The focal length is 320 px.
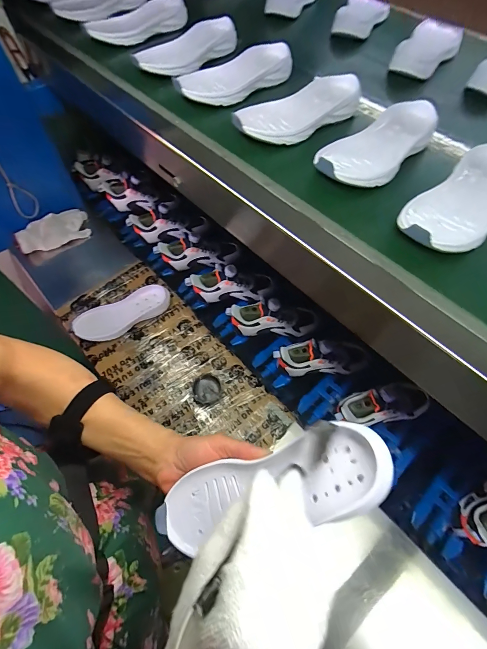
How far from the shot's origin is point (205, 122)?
0.530m

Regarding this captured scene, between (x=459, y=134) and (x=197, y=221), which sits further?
(x=197, y=221)

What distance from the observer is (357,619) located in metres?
0.915

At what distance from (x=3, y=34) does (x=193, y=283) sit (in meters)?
0.592

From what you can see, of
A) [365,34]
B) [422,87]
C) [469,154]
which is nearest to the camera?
[469,154]

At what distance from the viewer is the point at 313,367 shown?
26.43 inches

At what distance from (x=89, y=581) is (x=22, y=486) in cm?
8.7

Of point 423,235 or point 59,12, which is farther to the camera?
point 59,12

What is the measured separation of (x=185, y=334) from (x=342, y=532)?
2.595 ft

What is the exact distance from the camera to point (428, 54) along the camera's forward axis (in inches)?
21.95

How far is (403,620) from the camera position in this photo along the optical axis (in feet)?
3.426

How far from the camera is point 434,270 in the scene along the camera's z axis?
39.1 centimetres

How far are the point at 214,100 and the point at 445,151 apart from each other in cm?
35.0

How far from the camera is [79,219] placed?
0.901m

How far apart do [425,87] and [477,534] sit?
0.751 meters

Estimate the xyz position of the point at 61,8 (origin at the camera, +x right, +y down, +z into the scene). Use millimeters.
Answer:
(-384, -667, 685)

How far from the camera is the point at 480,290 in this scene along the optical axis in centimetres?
37.6

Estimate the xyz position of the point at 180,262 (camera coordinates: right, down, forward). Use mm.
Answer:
(-161, -159, 824)

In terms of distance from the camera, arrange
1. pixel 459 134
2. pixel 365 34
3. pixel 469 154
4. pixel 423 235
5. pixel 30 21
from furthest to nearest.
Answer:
pixel 30 21 → pixel 365 34 → pixel 459 134 → pixel 469 154 → pixel 423 235

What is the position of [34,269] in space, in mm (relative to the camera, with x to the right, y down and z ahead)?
(-573, -152, 889)

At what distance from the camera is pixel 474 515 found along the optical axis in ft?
1.756

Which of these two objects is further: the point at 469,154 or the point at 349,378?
the point at 349,378

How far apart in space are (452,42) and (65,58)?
0.714 meters
